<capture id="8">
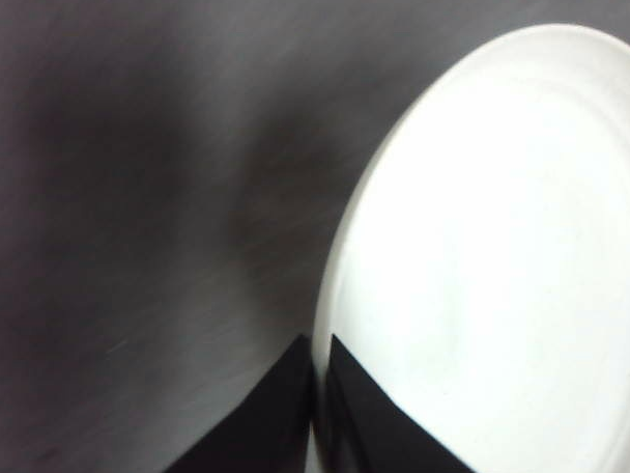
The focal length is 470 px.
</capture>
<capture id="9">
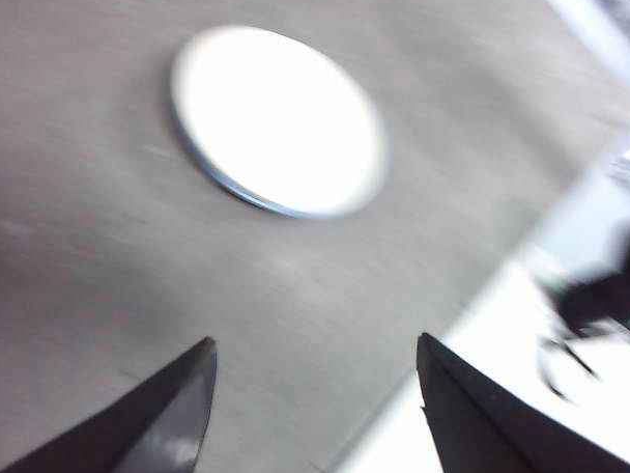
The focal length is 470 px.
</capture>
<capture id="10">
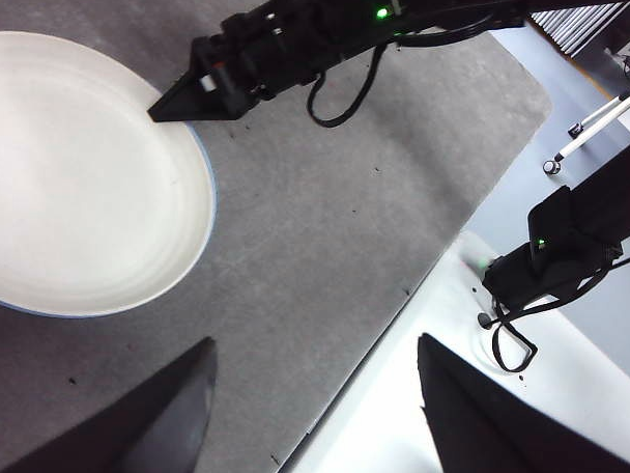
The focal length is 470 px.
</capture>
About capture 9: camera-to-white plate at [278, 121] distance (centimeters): 48
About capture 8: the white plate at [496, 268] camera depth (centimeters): 16
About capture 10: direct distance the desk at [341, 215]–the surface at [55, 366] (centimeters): 30
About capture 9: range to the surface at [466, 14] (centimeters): 71
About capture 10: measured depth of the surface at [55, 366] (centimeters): 33
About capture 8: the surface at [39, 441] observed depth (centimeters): 19
